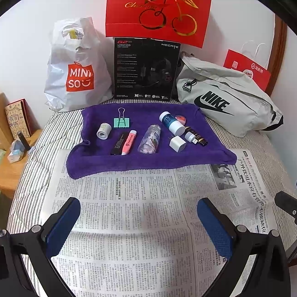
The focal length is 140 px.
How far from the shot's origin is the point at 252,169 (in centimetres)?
32.3

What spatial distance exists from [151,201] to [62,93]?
1.320 feet

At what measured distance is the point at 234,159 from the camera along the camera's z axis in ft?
1.063

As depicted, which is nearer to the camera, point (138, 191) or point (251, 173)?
point (138, 191)

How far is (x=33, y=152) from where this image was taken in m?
0.286

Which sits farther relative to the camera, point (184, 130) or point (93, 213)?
point (184, 130)

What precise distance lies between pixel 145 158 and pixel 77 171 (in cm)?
13.8

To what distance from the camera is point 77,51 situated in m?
0.253

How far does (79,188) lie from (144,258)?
176 mm

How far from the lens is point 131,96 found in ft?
1.610

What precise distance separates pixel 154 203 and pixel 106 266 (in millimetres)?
141

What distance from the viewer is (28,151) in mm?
489

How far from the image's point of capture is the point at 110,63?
0.409 m

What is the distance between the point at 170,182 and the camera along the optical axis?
0.919 feet

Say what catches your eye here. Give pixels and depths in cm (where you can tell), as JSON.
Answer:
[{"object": "wooden bedside shelf", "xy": [10, 164]}, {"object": "white roll", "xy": [103, 131], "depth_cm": 31.8}, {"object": "pink marker", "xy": [129, 142], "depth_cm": 32.2}, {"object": "green binder clip", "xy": [121, 122], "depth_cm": 36.8}, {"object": "clear bottle", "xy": [150, 142]}, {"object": "white charger cube", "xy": [177, 143], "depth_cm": 31.9}]

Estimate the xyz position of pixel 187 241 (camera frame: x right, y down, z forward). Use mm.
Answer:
(69, 152, 190)

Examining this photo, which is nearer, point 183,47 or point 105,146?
point 105,146

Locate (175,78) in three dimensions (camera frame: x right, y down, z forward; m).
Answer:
(0.106, -0.267, 0.481)
